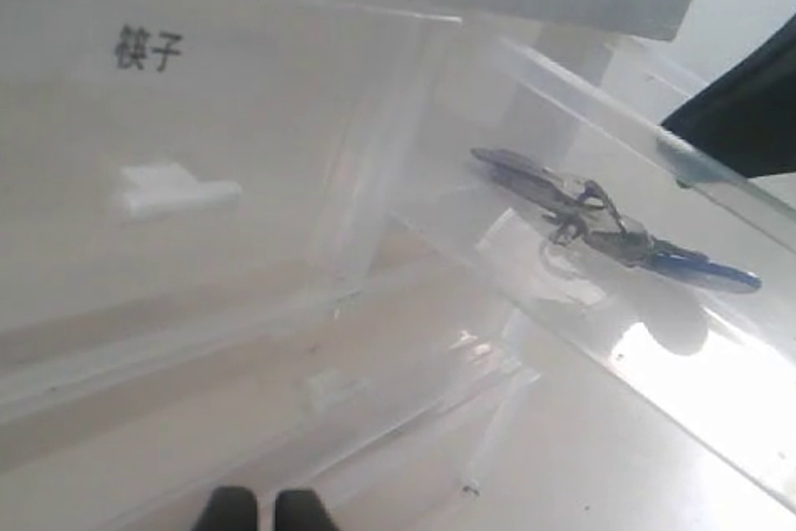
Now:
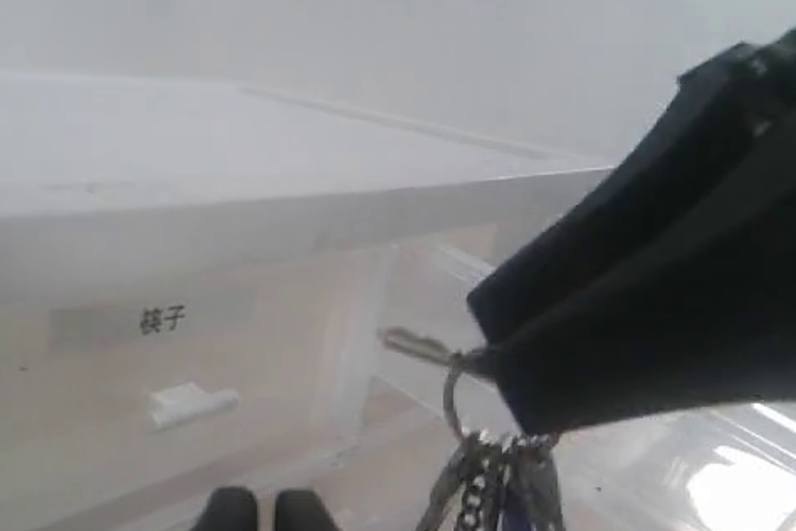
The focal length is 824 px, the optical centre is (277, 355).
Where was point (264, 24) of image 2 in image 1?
out of view
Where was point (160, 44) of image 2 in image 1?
out of view
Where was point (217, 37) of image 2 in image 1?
out of view
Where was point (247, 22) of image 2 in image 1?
out of view
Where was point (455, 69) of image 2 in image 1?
out of view
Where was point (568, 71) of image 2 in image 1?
out of view
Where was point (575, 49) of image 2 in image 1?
out of view
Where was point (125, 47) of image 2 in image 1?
out of view
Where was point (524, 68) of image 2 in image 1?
out of view
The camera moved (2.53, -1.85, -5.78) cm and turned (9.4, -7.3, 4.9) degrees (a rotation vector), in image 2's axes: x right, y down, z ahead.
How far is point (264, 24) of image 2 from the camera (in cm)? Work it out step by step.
Match in image 1: out of view, so can't triangulate
Estimated depth ≈ 54.9 cm
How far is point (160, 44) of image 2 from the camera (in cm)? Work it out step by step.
Match in image 1: out of view, so can't triangulate
Estimated depth ≈ 51.7 cm
